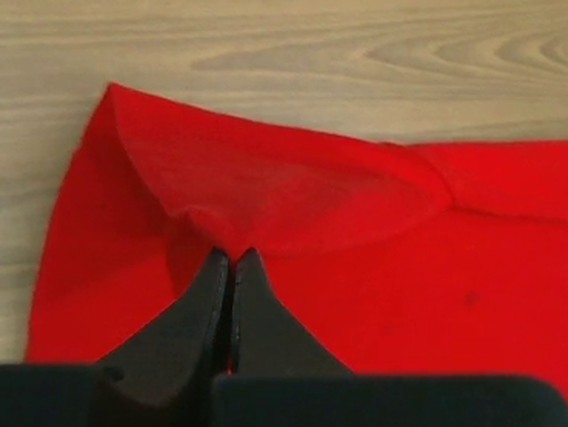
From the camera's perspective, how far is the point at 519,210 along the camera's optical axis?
0.356m

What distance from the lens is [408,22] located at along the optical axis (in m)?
0.340

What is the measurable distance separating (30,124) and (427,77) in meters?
0.215

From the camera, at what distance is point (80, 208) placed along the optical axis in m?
0.262

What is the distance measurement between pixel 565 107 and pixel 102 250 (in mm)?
298

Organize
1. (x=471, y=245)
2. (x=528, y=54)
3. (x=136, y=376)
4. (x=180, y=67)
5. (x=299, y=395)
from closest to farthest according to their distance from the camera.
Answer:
(x=299, y=395)
(x=136, y=376)
(x=180, y=67)
(x=471, y=245)
(x=528, y=54)

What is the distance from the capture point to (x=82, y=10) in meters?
0.269

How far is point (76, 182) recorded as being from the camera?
0.864 ft

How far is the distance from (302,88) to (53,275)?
0.502 feet

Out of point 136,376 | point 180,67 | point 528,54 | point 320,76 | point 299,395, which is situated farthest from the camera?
point 528,54

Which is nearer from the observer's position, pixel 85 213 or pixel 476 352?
pixel 85 213

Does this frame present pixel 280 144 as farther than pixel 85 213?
Yes

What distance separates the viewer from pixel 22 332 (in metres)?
0.258

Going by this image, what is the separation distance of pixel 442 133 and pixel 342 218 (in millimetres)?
89

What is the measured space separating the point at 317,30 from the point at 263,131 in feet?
0.216

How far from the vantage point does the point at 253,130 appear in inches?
11.66

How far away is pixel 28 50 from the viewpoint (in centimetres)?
26.0

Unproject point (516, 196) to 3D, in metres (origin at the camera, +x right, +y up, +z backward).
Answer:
(0.135, 0.010, -0.355)

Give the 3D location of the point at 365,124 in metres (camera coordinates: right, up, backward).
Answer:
(0.044, 0.049, -0.328)

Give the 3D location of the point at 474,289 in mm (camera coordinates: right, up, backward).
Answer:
(106, -42, -343)

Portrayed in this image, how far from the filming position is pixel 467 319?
1.113 ft

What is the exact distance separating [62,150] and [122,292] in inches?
2.71

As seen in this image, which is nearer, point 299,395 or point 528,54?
point 299,395
